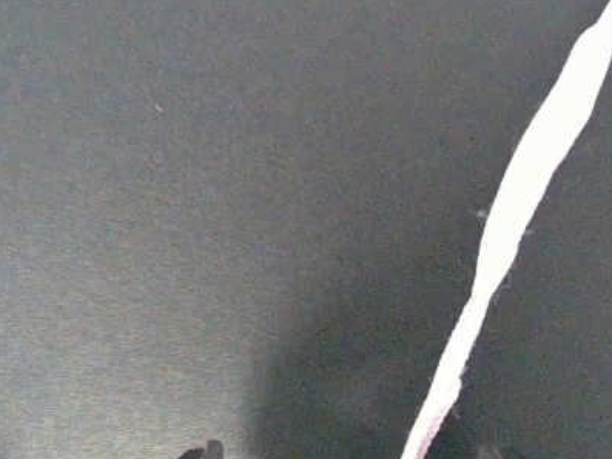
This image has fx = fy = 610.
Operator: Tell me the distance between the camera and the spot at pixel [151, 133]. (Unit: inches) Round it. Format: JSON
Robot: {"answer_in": 4}
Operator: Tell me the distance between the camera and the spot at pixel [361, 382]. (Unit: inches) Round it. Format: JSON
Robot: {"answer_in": 4}
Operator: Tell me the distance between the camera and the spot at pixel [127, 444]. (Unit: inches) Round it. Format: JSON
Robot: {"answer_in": 4}
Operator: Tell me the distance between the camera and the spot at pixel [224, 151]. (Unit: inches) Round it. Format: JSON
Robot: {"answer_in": 4}
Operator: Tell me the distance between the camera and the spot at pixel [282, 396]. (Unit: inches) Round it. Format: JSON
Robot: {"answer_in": 4}
